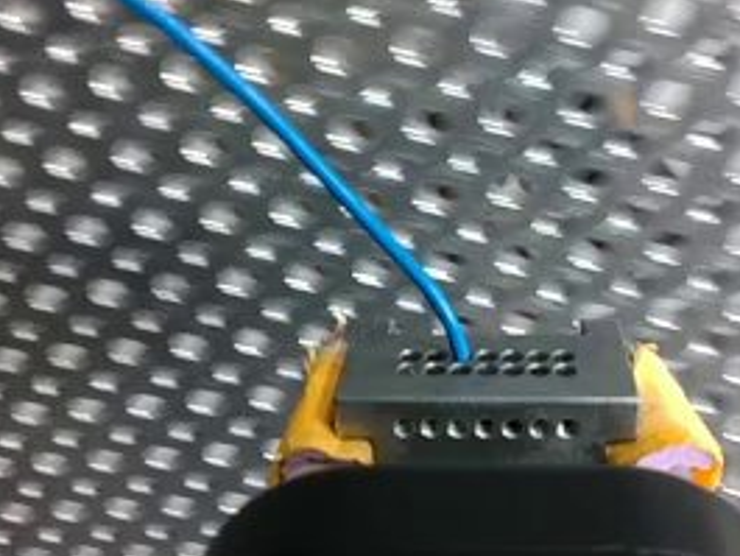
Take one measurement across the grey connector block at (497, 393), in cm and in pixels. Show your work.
Physical size ≈ 4.1 cm
Opposite edges: (338, 396), (634, 392)
Size in the image = sqrt((634 - 338)^2 + (396 - 392)^2) = 296 px
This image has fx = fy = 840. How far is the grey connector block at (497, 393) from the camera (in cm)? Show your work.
Depth = focal length * physical size / size in the image = 840 * 4.1 / 296 = 11.6 cm
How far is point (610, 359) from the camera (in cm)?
12.5
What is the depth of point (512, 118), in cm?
21.2
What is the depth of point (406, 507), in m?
0.079
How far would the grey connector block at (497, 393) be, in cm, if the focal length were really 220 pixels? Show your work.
Depth = focal length * physical size / size in the image = 220 * 4.1 / 296 = 3.0 cm
